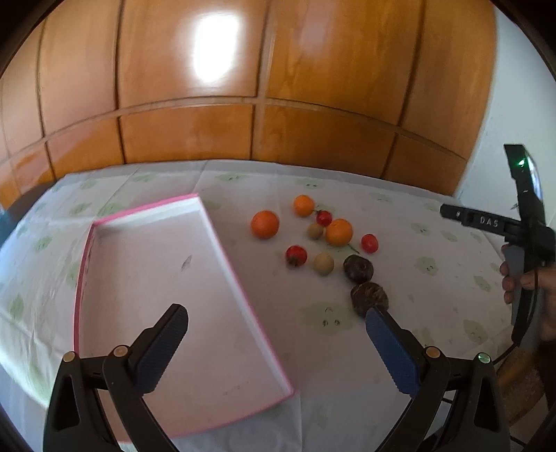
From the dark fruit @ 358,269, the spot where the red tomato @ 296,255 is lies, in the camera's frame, 3.1 in left, 0.7 in up and 0.5 in forward.
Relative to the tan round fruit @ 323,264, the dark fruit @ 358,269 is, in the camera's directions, 1.7 in right, 0.2 in down and 0.4 in back.
